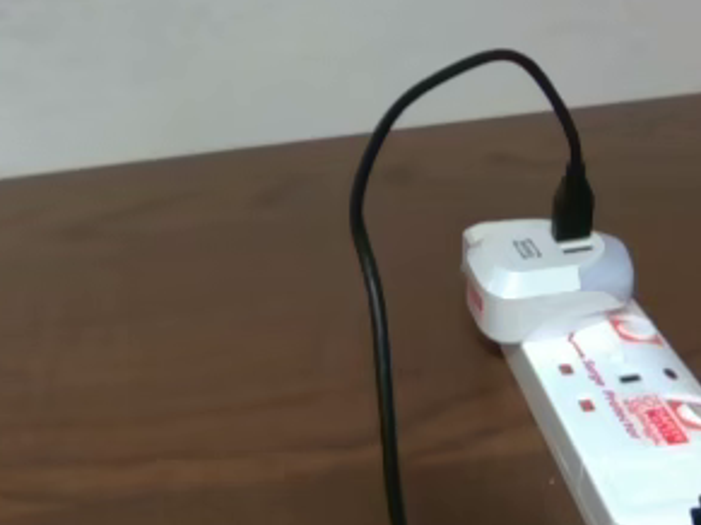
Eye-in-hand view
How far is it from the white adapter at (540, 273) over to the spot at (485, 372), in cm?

That's roughly 5.9 centimetres.

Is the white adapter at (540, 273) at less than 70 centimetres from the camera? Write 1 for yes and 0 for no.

1

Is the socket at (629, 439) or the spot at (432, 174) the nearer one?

I'd say the socket at (629, 439).

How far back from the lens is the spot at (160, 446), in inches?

13.3 inches, roughly.

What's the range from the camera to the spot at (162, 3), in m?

The spot at (162, 3) sits about 0.557 metres away.

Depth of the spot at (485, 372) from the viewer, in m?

0.362 metres or so.

